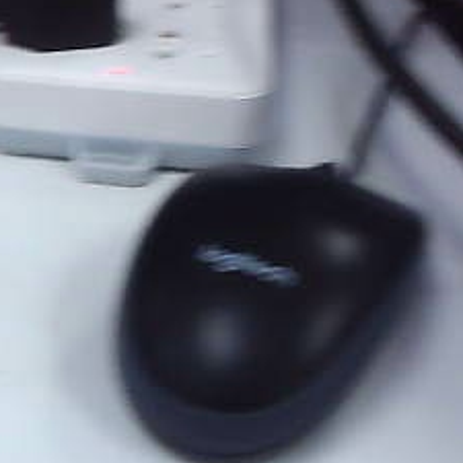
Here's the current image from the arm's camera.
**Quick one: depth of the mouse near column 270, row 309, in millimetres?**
198

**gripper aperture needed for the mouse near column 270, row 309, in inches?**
2.3

